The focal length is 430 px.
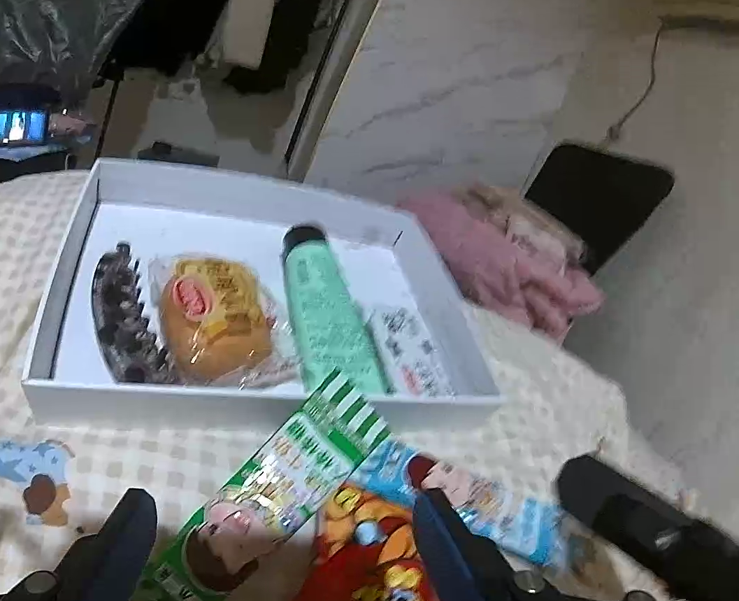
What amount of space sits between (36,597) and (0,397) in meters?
0.18

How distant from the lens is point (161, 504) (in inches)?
5.98

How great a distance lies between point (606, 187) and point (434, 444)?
96.3cm

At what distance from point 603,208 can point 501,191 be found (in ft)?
1.03

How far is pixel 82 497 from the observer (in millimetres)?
138

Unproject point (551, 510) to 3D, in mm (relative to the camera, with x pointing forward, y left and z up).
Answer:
(212, -112, -113)

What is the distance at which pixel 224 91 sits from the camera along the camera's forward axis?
1520 mm

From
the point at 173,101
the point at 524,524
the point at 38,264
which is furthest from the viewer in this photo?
the point at 173,101

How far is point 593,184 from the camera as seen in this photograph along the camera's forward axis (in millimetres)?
970

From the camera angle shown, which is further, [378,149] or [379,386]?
[378,149]

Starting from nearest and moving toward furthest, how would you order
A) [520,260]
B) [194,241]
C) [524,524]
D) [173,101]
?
[524,524] < [194,241] < [520,260] < [173,101]

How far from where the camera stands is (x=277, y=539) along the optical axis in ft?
0.50

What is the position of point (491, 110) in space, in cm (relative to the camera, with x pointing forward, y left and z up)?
(125.0, -41.0, 61.4)

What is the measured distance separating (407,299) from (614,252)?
728 millimetres

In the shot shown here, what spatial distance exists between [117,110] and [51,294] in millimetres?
1684

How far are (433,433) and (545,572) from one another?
0.11 metres

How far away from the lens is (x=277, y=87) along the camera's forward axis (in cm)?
125.7

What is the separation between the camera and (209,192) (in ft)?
1.00

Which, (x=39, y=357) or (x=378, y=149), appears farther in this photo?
(x=378, y=149)

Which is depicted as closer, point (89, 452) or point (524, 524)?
point (89, 452)

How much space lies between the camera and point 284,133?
163.0 cm

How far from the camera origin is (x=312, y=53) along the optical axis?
1.40 meters

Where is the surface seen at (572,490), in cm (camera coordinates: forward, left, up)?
(10.4, -6.1, -5.0)
